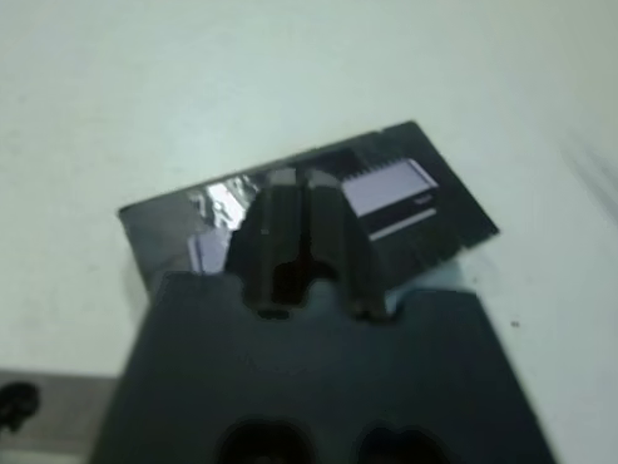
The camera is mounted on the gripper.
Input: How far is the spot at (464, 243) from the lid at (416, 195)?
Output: 24mm.
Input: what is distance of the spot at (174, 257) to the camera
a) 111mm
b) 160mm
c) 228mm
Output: a
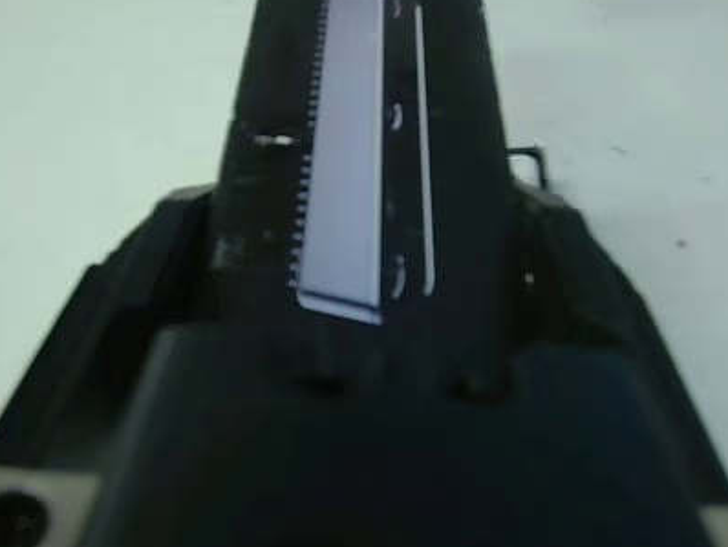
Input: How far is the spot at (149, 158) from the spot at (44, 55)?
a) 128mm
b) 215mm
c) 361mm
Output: a
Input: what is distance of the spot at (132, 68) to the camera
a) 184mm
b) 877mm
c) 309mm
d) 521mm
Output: c
